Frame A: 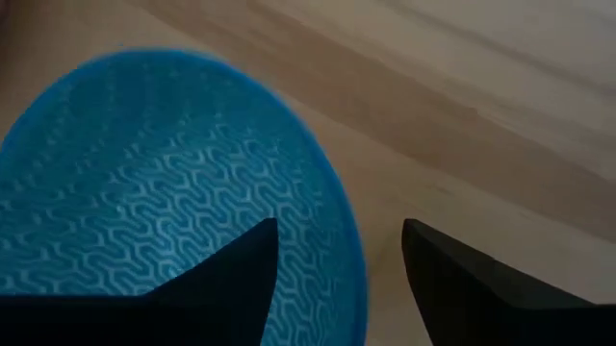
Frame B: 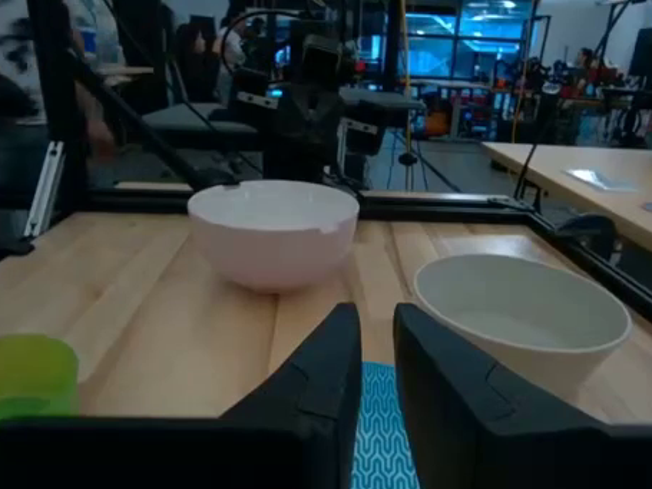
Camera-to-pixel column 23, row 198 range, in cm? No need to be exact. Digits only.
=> 73
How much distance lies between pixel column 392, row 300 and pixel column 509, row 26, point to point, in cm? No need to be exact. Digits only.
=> 510
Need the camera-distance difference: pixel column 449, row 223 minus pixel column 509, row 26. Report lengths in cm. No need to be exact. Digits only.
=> -394
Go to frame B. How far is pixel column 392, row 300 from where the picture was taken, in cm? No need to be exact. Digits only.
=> 51
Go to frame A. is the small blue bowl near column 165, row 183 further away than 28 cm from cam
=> No.
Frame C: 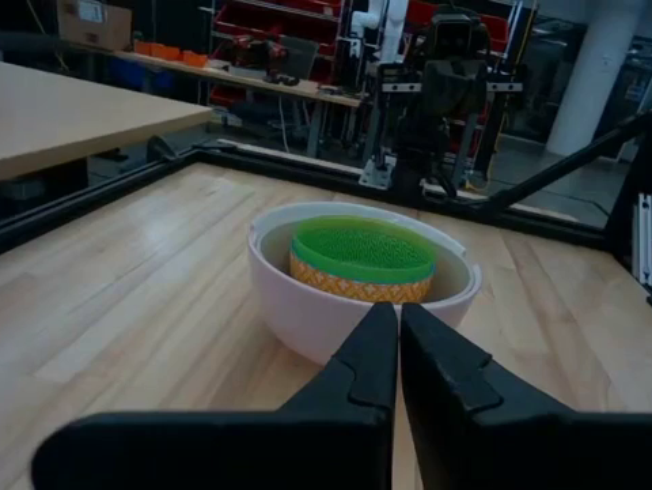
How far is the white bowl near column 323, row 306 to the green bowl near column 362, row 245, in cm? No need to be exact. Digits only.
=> 12
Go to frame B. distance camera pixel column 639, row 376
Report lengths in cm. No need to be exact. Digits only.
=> 40
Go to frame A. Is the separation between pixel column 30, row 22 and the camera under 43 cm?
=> Yes.
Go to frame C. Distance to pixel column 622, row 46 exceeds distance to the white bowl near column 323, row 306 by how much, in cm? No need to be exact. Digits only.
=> 378
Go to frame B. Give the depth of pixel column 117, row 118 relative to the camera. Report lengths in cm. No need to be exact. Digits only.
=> 69
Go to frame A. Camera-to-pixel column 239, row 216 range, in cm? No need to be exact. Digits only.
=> 11
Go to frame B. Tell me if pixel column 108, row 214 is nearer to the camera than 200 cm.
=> Yes.
